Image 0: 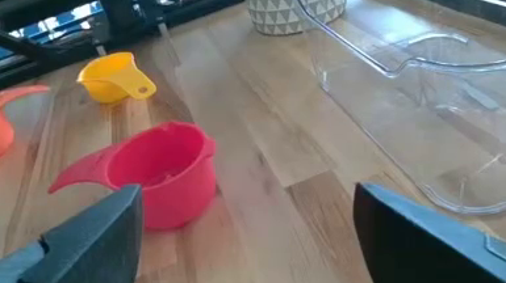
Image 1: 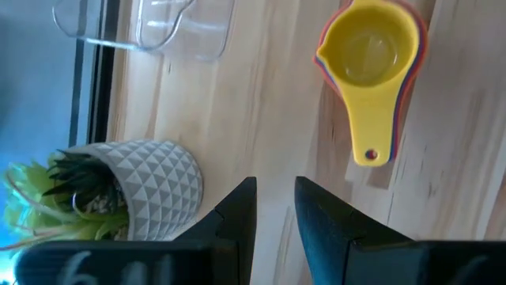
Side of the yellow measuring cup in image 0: left.
